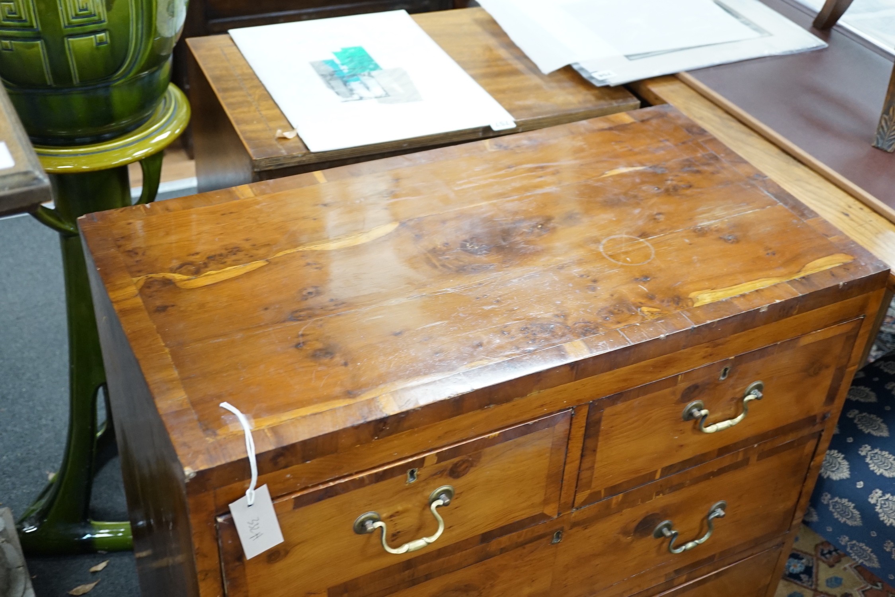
Which is farther away in this picture, the green ceramic pedestal stand or the white paper price tag seen at (256, 523)? Reply in plain English.
Answer:
The green ceramic pedestal stand sits farther back.
The white string tie on tag seen at (247, 449) — depth? Reply in plain English.
Answer:
1.28 m, roughly.
quick check: point (694, 87) or point (548, 460) closer to cam? Reply in plain English.
Answer:
point (548, 460)
Measure the straight-line distance from the white paper price tag seen at (256, 523) to the green ceramic pedestal stand seen at (87, 371). Reply in plain English.
Answer:
Straight line: 0.64 m.
Estimate how far from the lens point (687, 241) is. Reply in plain English.
Answer:
Maybe 1.54 m.
How far is point (347, 320) from where the picture was taken? Reply in plain English.
Answer:
The camera is 1.42 m from point (347, 320).
